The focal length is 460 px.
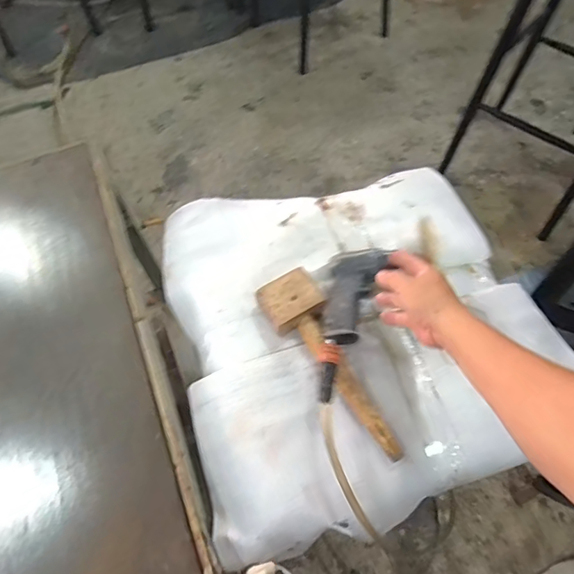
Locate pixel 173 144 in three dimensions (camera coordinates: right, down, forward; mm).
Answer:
(-459, -577, 1852)

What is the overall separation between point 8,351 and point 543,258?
4.935 ft

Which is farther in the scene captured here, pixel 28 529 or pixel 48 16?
pixel 48 16

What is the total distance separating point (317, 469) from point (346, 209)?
40.8 centimetres

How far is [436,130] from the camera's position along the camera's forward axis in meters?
1.792

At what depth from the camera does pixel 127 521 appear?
55.0 cm

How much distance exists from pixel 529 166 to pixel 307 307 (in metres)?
1.459

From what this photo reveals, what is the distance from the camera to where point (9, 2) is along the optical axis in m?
2.149

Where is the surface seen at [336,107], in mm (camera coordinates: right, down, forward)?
(209, -754, 1923)

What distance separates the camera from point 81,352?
0.653m

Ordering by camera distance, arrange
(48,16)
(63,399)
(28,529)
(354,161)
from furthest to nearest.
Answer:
(48,16)
(354,161)
(63,399)
(28,529)

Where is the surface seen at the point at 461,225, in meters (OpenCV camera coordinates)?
(0.281, -0.099, 0.741)

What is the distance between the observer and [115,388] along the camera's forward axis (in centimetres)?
62.7

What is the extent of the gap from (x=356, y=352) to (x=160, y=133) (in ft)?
5.134

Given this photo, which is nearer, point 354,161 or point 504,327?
point 504,327

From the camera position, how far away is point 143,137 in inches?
74.23

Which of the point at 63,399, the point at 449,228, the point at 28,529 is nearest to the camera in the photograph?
the point at 28,529

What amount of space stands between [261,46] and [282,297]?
1773 millimetres

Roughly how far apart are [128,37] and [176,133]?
72.5 centimetres

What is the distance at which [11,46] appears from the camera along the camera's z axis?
2146 millimetres

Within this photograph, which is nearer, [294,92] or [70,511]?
[70,511]

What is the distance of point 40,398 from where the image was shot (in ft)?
2.033

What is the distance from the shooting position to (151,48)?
2227 mm
